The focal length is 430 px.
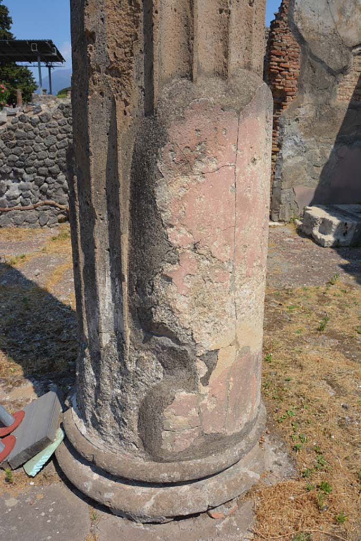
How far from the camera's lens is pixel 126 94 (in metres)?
1.94

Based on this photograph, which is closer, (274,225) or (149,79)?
(149,79)

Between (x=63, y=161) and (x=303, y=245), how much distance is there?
4.75 metres

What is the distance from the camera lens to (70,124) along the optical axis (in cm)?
836

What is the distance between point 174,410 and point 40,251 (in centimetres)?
555

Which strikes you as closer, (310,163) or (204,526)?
(204,526)

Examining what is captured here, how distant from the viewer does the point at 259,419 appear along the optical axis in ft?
8.68

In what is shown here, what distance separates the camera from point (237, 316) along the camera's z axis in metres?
2.23

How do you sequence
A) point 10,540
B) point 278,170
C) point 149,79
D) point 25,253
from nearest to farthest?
point 149,79
point 10,540
point 25,253
point 278,170

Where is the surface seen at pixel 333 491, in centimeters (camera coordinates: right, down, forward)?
(87, 126, 248)

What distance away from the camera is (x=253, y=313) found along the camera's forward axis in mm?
2316

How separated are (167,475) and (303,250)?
5.65 metres

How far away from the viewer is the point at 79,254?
2373 mm

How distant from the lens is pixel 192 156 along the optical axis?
1.91 m

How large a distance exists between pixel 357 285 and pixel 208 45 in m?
4.66

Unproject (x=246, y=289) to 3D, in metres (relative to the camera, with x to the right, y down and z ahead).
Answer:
(0.33, 0.10, 2.22)

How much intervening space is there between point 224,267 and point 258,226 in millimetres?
291

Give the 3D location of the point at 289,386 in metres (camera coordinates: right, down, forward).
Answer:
(0.87, 0.93, 3.48)

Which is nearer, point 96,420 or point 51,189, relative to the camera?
point 96,420

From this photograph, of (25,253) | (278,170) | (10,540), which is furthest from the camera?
(278,170)

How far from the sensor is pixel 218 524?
90.2 inches

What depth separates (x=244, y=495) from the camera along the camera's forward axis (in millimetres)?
2457

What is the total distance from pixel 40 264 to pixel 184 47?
5.19m
